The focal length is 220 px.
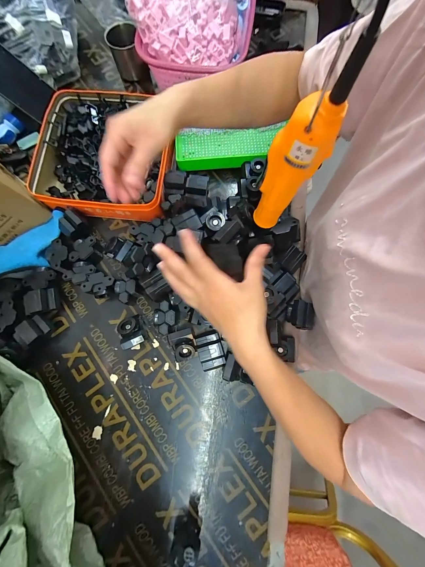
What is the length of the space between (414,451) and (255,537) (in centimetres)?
31.4

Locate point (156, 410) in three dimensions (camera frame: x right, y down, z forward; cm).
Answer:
(-9.6, 21.8, 37.0)

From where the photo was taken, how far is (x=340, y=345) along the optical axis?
0.25 m

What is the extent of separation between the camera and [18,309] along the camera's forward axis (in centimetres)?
37.2

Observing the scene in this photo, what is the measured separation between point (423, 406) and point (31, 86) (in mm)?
795

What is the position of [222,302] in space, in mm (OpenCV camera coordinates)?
(11, 21, 235)

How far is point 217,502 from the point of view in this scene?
1.119ft

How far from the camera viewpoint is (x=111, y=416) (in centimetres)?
36.8

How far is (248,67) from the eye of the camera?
276 mm

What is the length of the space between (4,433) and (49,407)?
0.07 meters

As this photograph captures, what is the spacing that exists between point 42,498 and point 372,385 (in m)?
0.43

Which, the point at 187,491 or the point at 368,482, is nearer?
the point at 368,482

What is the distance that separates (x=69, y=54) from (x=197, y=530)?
0.92 m

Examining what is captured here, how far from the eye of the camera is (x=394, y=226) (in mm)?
195

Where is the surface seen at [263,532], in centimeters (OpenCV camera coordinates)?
(7.9, 38.2, 33.2)

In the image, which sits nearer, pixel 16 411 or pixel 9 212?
pixel 16 411

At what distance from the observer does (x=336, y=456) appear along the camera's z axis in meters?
0.24

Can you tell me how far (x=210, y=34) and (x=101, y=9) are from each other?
0.910 feet

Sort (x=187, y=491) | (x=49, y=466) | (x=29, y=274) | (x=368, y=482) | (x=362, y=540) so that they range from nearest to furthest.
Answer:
(x=368, y=482)
(x=49, y=466)
(x=187, y=491)
(x=29, y=274)
(x=362, y=540)

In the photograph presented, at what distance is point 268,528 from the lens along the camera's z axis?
33.4cm

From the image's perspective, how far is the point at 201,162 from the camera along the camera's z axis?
433 mm

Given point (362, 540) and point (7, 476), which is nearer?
point (7, 476)

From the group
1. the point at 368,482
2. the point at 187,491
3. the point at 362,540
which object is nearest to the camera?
the point at 368,482
